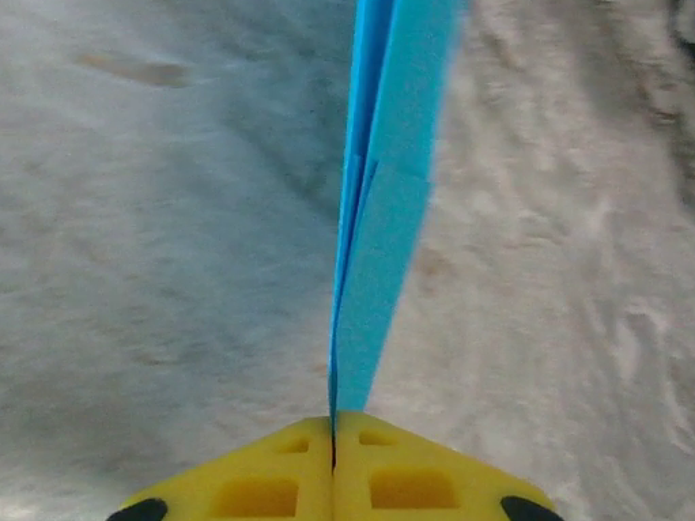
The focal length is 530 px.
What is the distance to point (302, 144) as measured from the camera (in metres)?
0.14

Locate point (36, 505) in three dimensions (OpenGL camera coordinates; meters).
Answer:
(-0.067, -0.053, -0.112)

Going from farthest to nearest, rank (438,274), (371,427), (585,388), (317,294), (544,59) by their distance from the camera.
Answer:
1. (585,388)
2. (544,59)
3. (438,274)
4. (317,294)
5. (371,427)

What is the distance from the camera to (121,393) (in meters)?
0.12

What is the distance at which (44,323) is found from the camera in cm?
11.0

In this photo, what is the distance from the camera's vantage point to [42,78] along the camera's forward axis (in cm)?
10.5

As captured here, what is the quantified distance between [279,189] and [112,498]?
3.30 inches

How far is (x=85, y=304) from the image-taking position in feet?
0.37

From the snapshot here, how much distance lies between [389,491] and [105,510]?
8.2 centimetres

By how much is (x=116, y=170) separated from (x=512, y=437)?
0.560ft

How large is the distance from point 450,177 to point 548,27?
2.99 inches

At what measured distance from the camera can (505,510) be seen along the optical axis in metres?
0.06

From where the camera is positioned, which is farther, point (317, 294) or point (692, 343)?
point (692, 343)

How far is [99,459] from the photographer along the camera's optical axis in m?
0.12

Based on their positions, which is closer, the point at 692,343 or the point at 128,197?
the point at 128,197

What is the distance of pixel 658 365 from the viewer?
0.27 meters

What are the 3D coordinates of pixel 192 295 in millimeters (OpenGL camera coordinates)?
(-38, -9, -128)
